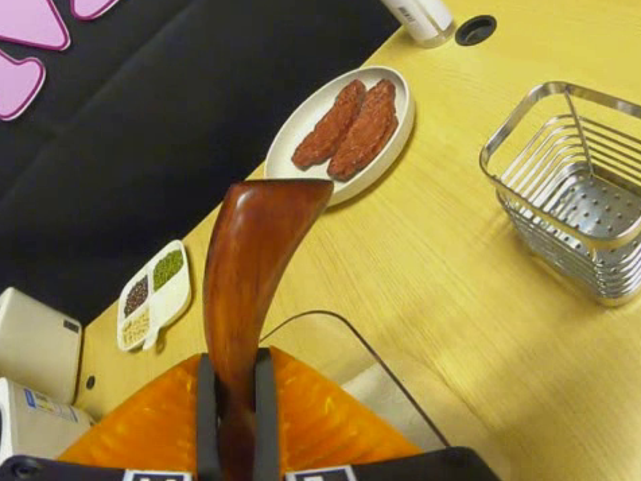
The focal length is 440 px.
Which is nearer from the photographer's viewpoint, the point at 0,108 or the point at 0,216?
the point at 0,108

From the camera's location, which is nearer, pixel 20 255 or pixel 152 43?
pixel 152 43

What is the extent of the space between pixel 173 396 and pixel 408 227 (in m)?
0.281

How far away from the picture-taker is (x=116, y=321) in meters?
0.596

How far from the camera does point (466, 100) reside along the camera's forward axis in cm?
38.5

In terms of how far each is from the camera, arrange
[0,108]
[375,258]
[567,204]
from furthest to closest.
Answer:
[0,108] > [375,258] > [567,204]

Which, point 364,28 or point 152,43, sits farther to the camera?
point 364,28

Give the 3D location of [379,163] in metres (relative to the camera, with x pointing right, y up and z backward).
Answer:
(0.056, 0.079, -0.399)

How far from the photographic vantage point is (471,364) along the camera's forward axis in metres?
0.259

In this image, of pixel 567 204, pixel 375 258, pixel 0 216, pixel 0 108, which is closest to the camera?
pixel 567 204

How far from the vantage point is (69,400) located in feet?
1.728

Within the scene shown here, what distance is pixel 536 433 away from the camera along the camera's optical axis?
0.662ft

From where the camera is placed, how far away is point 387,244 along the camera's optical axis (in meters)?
0.367

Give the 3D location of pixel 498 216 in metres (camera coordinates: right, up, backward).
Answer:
(0.134, 0.015, -0.305)

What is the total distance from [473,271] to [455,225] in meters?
0.049

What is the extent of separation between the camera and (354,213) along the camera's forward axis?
1.364 ft

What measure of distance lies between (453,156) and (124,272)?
2.032 ft

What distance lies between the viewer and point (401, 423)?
26.4 centimetres

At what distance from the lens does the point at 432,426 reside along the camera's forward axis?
0.816 feet

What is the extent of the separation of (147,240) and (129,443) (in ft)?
2.233

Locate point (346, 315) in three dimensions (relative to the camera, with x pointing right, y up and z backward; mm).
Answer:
(23, -71, -353)

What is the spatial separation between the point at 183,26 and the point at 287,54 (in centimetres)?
17.2

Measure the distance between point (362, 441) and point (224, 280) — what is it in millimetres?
60
